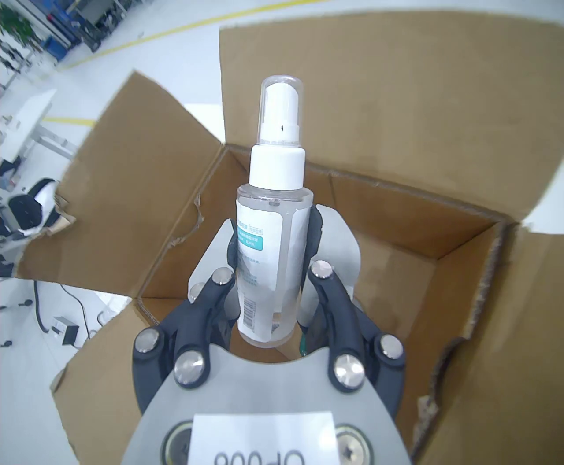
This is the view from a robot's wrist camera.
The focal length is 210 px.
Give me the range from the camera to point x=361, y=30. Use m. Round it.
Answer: Roughly 0.14 metres
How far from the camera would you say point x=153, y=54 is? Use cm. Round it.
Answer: Roughly 228 centimetres
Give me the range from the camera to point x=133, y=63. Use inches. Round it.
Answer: Roughly 94 inches
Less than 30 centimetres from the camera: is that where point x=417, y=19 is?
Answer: Yes
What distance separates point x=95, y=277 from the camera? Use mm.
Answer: Roughly 220 millimetres
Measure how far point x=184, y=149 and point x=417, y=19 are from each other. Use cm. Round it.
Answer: Roughly 23 centimetres
